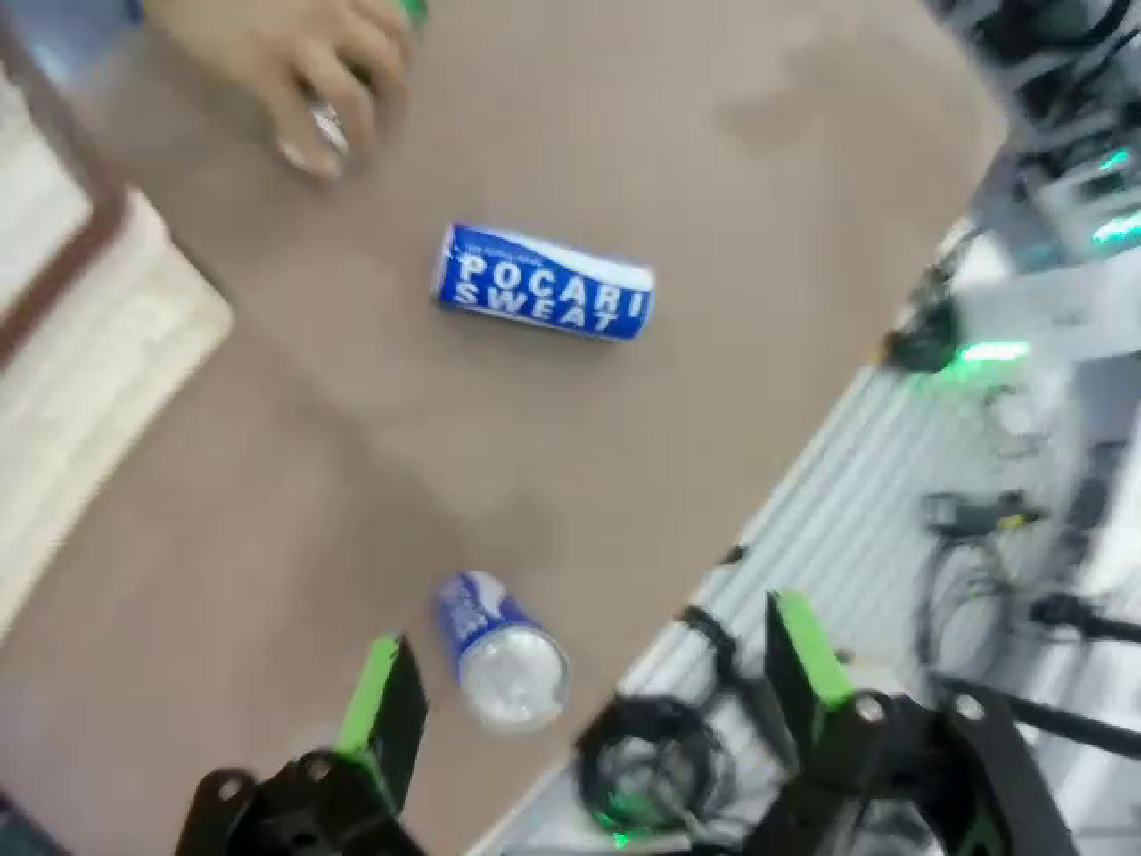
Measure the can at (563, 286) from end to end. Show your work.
Real span ≈ 13.1 cm
Edge pixels: (441, 261), (653, 306)
Apparent span = √((653 - 441)² + (306 - 261)²) = 217 px
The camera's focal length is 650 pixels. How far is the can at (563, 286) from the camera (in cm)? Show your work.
Depth = focal length × real span / apparent span = 650 × 13.1 / 217 = 39.2 cm
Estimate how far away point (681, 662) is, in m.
0.596
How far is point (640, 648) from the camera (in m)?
0.437
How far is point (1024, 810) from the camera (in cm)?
6.8
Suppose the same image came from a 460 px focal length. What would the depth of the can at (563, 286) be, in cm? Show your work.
Depth = focal length × real span / apparent span = 460 × 13.1 / 217 = 27.8 cm
